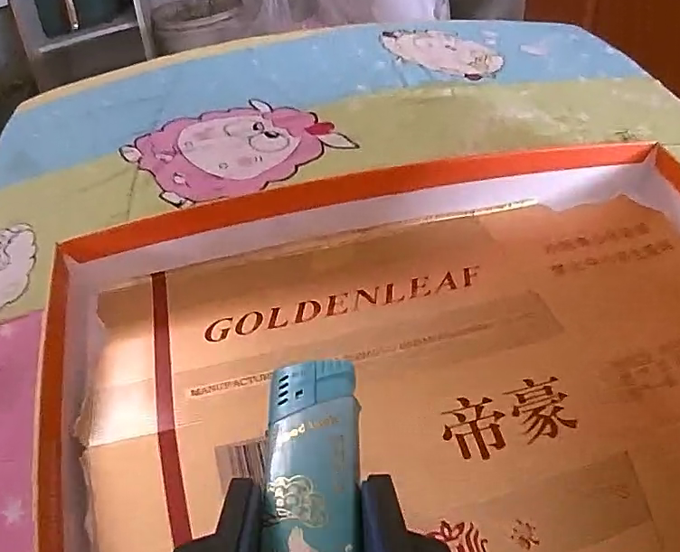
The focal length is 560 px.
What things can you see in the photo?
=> Lighter, orange-rimmed tray, cardboard, sheep-patterned tablecloth, gripper fingers
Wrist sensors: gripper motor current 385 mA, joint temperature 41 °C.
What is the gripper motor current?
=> 385 mA
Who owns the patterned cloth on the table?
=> I can't tell from the photo who owns it.
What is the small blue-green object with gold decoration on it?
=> It is a lighter.
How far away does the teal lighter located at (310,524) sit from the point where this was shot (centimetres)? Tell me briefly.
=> Around 10.4 centimetres.
